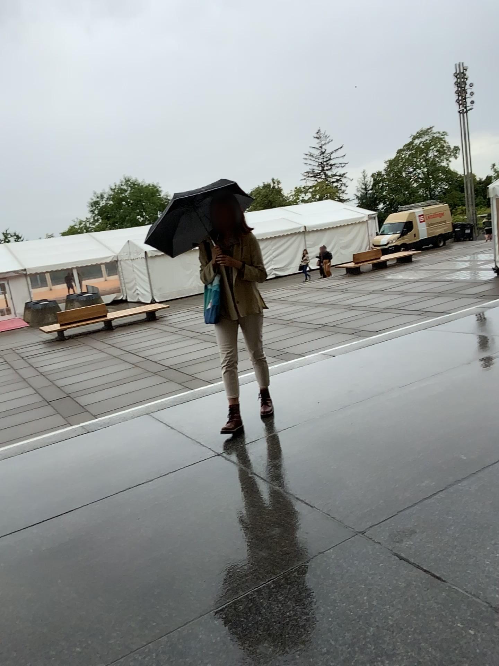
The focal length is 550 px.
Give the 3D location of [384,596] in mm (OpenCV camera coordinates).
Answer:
(508, 1001, 2092)

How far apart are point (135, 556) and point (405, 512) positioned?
4.28 ft

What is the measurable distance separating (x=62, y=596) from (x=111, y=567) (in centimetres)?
24

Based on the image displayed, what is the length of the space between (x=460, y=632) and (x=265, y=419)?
1.85 meters

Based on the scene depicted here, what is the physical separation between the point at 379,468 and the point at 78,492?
1.86 meters

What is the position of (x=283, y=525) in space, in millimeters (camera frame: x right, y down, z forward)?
(160, 950, 2701)

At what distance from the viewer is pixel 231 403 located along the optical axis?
3.73m

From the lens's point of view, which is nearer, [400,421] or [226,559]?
[226,559]

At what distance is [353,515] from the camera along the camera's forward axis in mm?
2688

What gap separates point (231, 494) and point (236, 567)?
0.72 metres

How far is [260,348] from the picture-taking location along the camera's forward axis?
165 inches

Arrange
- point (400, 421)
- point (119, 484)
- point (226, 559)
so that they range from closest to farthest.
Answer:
point (226, 559) → point (119, 484) → point (400, 421)

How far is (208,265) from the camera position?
13.5 ft

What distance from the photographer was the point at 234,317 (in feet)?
13.4

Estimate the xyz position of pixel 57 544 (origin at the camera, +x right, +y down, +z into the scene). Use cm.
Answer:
(-100, 110, 285)

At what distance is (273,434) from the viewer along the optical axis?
11.4ft

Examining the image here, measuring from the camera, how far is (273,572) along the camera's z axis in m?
2.34

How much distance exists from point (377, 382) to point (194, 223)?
204cm

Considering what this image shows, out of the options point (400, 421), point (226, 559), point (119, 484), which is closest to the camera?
point (226, 559)

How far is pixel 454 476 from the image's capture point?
9.59 ft

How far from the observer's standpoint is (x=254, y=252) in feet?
13.4

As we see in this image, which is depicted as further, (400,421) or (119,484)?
(400,421)
